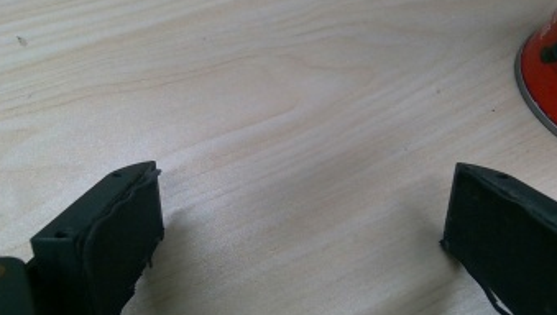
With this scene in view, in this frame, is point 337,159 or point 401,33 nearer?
point 337,159

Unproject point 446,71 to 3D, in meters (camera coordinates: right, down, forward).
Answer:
(0.062, -0.032, 0.133)

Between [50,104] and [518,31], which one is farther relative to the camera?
[518,31]

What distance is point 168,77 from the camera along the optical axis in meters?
0.130

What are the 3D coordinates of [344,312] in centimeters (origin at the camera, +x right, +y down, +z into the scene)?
(1.7, 4.0, 9.1)

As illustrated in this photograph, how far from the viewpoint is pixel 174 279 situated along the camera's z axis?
0.095 metres

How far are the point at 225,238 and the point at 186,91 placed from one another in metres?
0.056

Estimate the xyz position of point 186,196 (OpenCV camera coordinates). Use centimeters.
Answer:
(-2.8, 1.2, 10.7)

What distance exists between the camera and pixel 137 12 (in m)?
0.147

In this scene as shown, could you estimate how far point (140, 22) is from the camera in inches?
5.67

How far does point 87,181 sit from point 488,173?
110 millimetres

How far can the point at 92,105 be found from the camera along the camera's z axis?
12.3 cm

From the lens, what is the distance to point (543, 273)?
0.062m

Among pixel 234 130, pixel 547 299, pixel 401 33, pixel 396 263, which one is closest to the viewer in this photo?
pixel 547 299

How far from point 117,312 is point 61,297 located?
1.2 centimetres

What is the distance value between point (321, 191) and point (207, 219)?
0.114ft

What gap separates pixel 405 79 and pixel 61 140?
0.395 feet

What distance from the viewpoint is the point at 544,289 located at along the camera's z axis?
62mm

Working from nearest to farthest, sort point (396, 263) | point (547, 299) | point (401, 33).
point (547, 299) → point (396, 263) → point (401, 33)

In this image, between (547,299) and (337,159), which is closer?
(547,299)

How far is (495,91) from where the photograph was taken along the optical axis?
12.8 cm

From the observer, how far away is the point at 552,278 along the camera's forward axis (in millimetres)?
60

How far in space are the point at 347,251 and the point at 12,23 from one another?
0.157 meters
